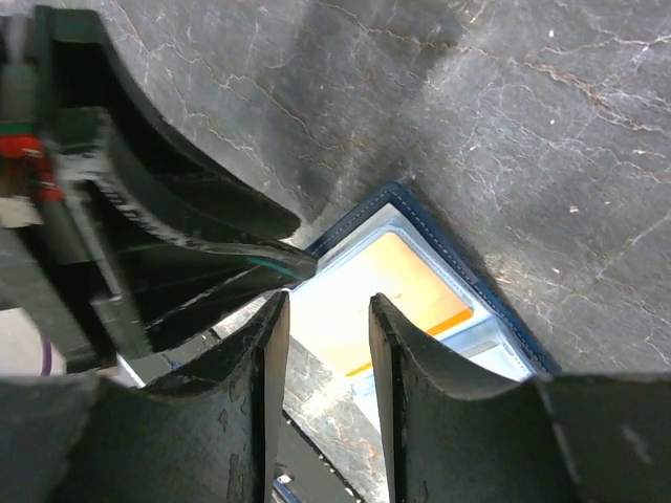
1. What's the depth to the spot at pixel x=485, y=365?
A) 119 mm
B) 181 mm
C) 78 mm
B
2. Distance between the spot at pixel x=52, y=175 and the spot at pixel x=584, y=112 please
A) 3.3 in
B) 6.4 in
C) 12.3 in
B
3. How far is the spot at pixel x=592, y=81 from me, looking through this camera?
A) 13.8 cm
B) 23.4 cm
A
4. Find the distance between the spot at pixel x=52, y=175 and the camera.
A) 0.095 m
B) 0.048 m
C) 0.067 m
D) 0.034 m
A
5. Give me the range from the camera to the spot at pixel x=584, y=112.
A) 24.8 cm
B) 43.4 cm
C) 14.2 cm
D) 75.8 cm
C
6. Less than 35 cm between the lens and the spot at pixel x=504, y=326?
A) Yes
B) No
A
